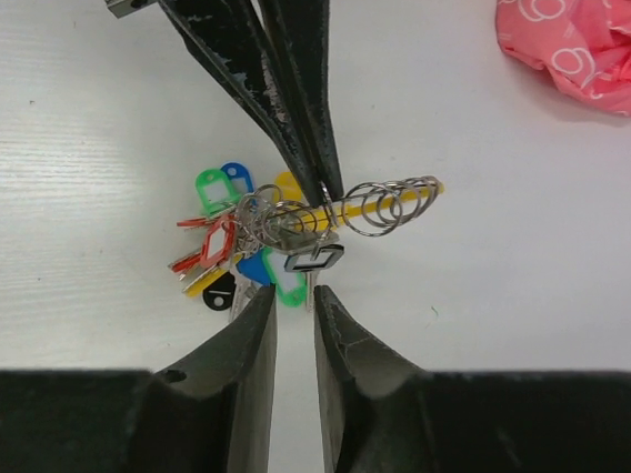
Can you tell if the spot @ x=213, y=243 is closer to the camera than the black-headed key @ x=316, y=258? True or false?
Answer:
False.
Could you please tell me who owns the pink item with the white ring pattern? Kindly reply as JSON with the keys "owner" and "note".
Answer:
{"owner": null, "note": "The photo can't show who owns it, so I can't tell."}
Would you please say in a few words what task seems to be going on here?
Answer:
Handling a bunch of wire rings and colourful tags
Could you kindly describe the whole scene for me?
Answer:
Black gripper fingers reach in from the bottom of the view, and another black tool comes down from the top, over a pale surface. Between them is a bunch of metal wire rings with small colourful plastic pieces in green, blue, red, yellow and black. A pink item with white rings on it lies in the top right corner.
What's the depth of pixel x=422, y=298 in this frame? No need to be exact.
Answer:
It's roughly 13 inches from the lens.
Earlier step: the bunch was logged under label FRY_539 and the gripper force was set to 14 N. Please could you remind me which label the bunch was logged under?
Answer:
FRY_539
